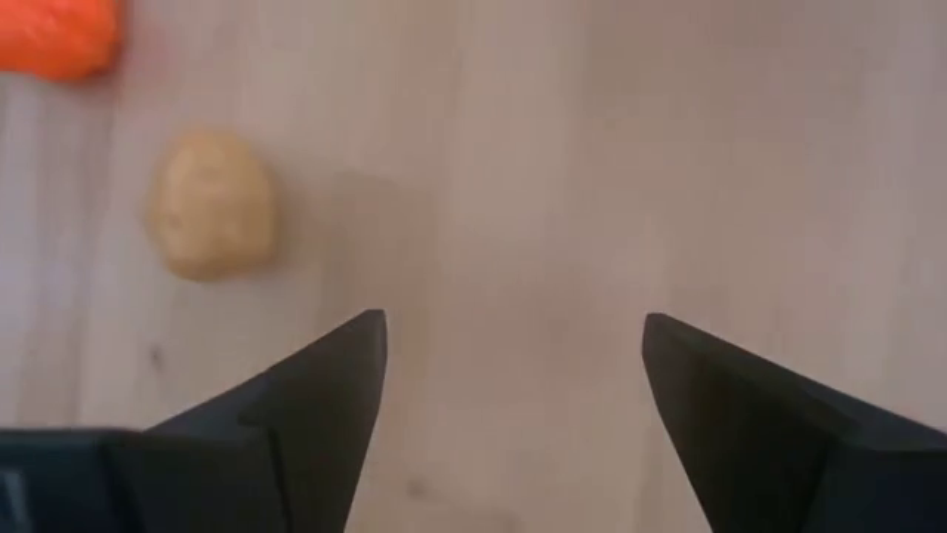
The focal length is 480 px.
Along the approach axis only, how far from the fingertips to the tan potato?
6.7cm
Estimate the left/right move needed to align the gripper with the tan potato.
left by 10.1cm
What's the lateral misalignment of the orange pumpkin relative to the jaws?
left by 16.2cm
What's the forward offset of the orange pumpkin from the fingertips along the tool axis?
9.7cm
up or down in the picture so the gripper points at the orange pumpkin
up
